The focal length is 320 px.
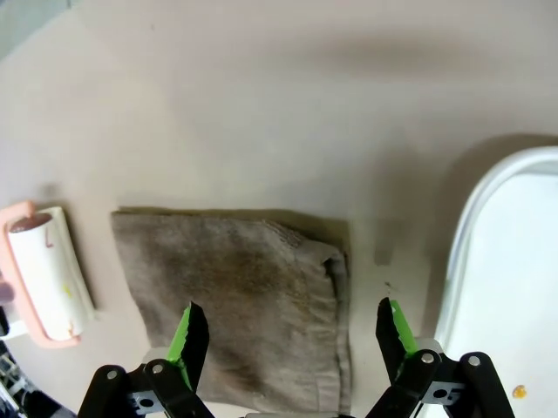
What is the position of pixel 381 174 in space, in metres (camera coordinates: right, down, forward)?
(0.051, -0.020, 0.152)

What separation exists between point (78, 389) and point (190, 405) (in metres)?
0.470

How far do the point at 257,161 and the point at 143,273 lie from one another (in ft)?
0.376

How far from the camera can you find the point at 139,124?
183 mm

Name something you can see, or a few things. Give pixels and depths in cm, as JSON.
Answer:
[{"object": "cloth", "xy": [234, 296], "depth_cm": 18.8}]

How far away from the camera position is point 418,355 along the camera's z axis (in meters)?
0.088

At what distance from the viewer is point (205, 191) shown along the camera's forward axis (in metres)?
0.184

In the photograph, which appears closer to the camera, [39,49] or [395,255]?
[395,255]

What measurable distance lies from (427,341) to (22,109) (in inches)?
13.56

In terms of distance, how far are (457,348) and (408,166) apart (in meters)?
0.119

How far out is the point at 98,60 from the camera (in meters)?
0.177

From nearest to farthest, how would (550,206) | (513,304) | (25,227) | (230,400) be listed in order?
1. (550,206)
2. (513,304)
3. (25,227)
4. (230,400)

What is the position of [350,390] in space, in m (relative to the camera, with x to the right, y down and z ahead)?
(0.049, 0.121, 0.193)

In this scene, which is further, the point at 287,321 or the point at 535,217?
the point at 287,321

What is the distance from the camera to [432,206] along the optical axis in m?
0.149

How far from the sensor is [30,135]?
0.220 meters

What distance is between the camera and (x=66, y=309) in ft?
0.704

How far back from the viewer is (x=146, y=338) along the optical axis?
0.826 ft
